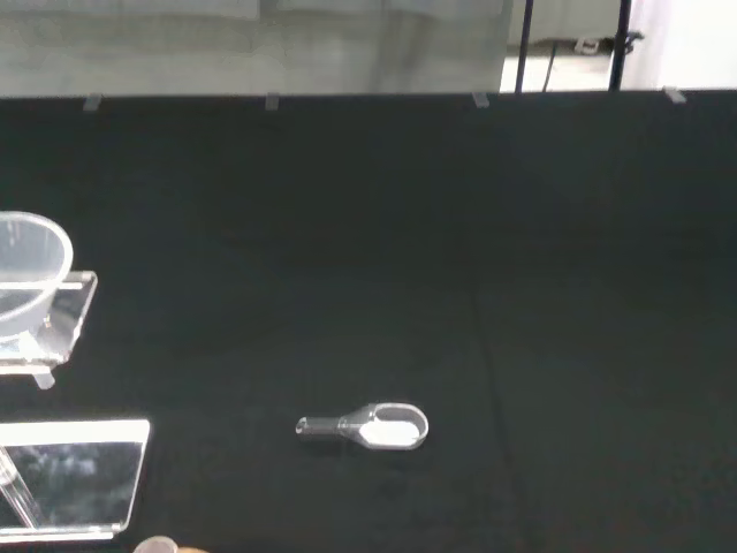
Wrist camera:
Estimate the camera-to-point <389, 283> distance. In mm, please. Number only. 709
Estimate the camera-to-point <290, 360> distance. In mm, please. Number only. 630
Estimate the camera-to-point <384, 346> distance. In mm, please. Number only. 645
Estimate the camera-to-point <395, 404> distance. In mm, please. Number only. 575
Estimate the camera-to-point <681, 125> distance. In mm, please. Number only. 962
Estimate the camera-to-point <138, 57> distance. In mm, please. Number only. 1024
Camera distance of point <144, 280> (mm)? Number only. 704
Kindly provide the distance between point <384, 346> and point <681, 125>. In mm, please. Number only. 583
